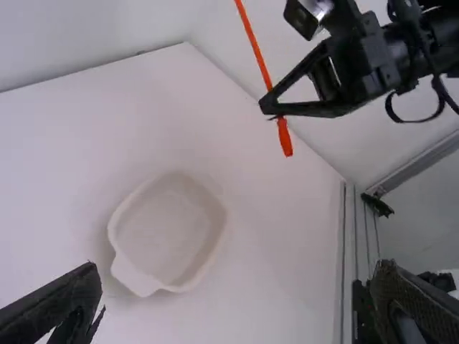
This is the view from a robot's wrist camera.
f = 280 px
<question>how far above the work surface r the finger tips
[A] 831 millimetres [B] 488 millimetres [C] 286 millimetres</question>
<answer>[C]</answer>
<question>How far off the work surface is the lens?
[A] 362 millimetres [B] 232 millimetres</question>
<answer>[A]</answer>
